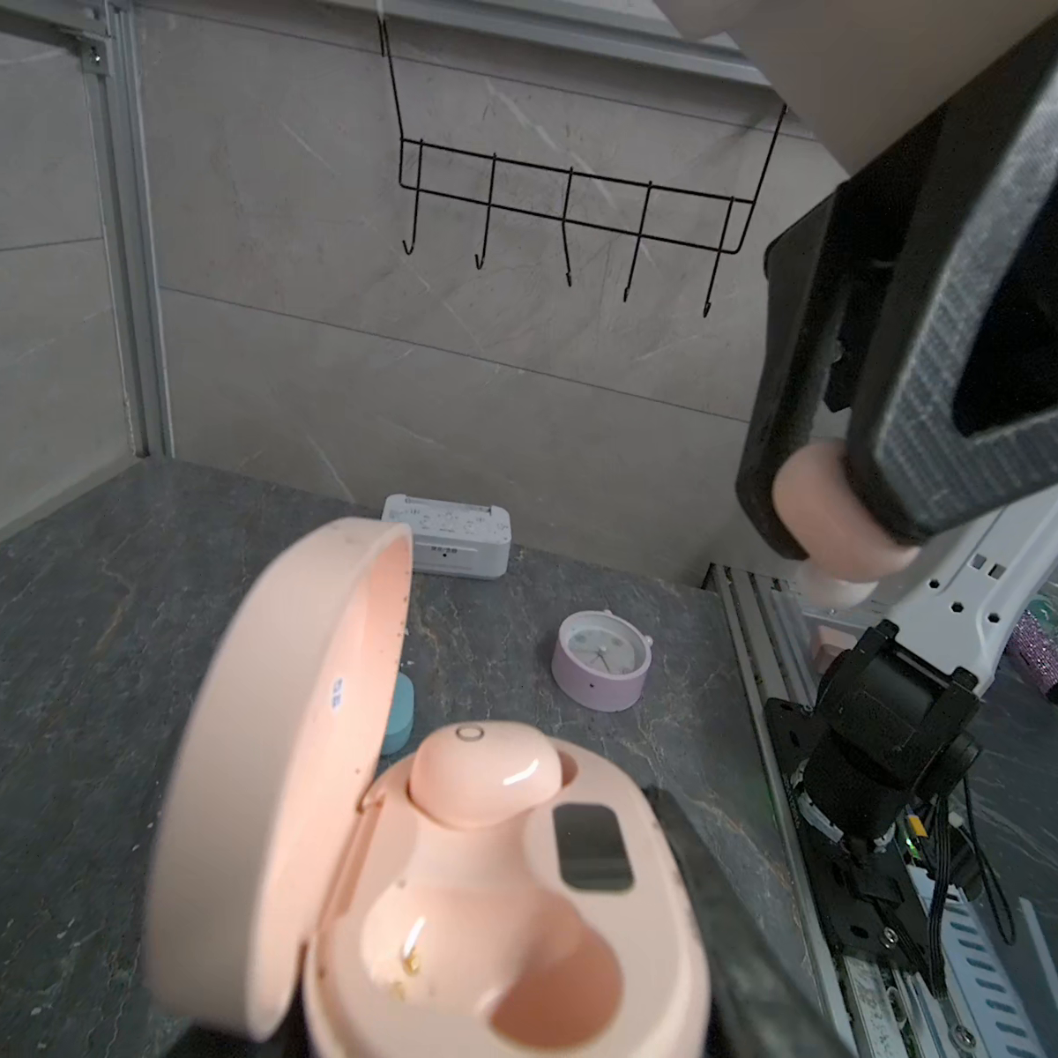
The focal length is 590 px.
Determine the physical width of the lilac clock at <601, 658>. 8.3 cm
Would you say the open peach charging case at <491, 926> or the lilac clock at <601, 658> is farther from the camera? the lilac clock
